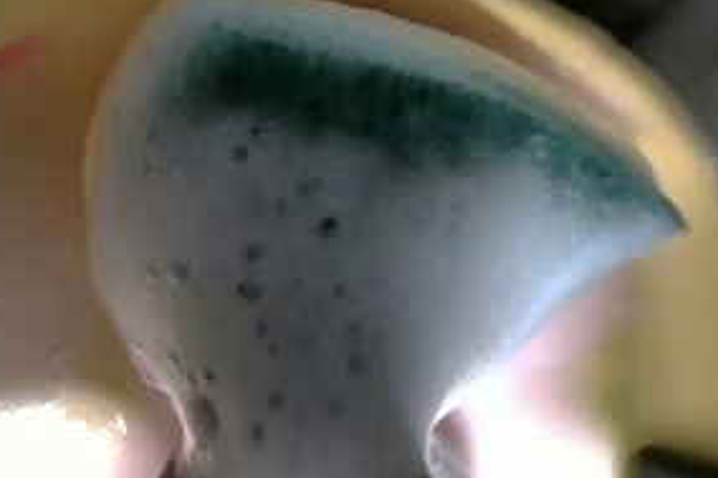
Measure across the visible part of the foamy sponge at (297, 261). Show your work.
Actual size ~ 4.3 cm
Opposite edges: (104, 95), (451, 394)
Apparent size = sqrt((451 - 104)**2 + (394 - 95)**2) = 458 px
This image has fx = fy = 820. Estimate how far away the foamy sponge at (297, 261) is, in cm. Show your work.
Distance from the camera = focal length * actual size / apparent size = 820 * 4.3 / 458 = 7.7 cm
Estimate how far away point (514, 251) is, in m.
0.083
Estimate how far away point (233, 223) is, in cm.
7.4
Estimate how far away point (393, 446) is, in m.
0.071
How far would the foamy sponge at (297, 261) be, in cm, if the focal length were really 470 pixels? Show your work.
Distance from the camera = focal length * actual size / apparent size = 470 * 4.3 / 458 = 4.4 cm
